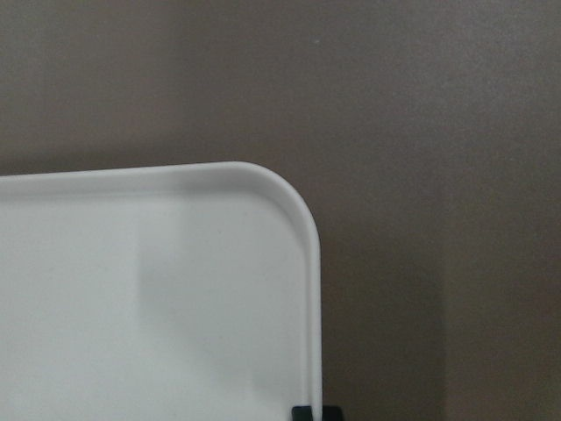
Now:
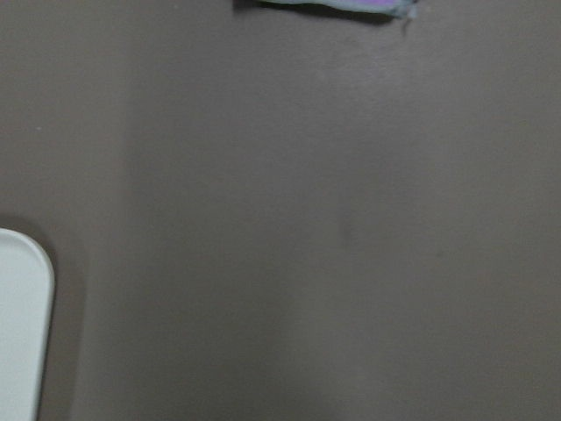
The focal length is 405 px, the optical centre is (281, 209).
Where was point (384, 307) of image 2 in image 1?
out of view
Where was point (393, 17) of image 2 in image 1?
out of view
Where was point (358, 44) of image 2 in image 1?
out of view
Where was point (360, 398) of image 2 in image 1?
out of view
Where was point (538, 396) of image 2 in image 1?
out of view
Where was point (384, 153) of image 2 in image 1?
out of view
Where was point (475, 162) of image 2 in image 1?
out of view
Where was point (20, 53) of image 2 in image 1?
out of view
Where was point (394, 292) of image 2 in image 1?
out of view
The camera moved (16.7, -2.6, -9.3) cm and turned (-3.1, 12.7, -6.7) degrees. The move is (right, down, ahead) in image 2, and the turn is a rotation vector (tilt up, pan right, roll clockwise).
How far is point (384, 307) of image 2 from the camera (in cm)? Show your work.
In image 1: out of view, so can't triangulate
Depth by eye ≈ 27.6 cm
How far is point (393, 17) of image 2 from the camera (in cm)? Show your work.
In image 1: out of view, so can't triangulate
Depth by eye ≈ 27.8 cm
